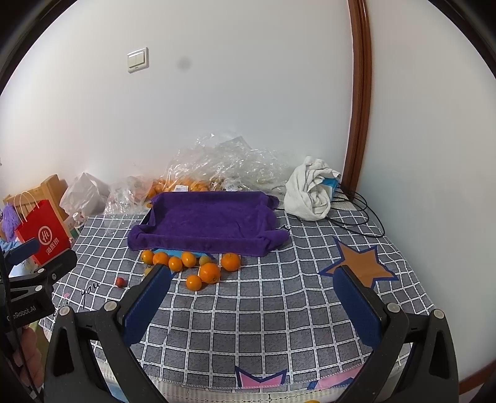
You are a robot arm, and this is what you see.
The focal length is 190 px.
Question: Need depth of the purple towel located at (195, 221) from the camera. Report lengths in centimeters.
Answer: 50.9

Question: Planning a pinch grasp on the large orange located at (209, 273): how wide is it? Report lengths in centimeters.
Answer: 4.2

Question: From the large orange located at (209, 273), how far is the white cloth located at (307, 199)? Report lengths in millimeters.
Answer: 307

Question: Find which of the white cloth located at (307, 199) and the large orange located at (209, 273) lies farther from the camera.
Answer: white cloth

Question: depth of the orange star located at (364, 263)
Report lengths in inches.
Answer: 14.8

